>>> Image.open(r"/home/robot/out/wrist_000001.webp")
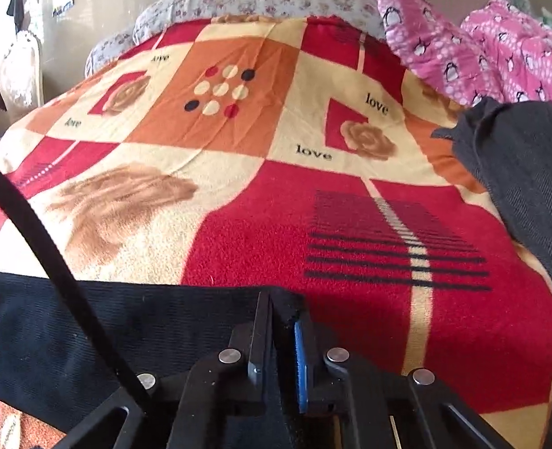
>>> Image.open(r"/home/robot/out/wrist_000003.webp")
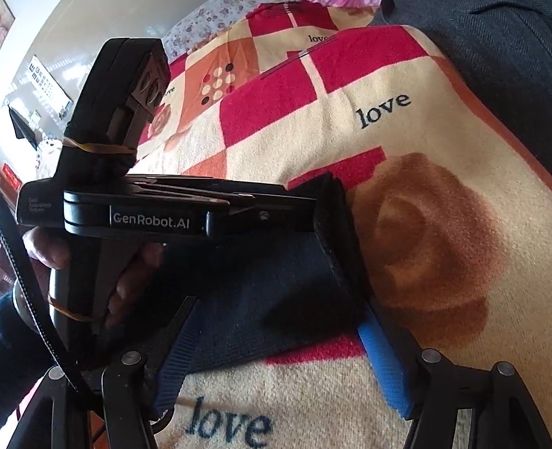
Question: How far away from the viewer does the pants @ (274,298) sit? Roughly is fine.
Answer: Approx. 14 cm.

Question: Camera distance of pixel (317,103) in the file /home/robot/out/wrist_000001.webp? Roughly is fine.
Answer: Approx. 48 cm.

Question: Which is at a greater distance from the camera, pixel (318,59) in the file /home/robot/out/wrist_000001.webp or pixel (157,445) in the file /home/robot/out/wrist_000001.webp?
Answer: Pixel (318,59) in the file /home/robot/out/wrist_000001.webp.

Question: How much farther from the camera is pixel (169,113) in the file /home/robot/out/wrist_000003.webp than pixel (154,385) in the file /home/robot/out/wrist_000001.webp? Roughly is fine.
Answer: 70 cm.

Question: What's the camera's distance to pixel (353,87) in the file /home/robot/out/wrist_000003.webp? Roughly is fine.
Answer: Approx. 25 cm.

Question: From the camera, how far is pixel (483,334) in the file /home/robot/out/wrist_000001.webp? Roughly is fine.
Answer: Approx. 11 cm.

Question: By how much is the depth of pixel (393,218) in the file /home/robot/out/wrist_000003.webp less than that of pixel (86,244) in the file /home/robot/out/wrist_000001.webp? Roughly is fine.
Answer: 2 cm.

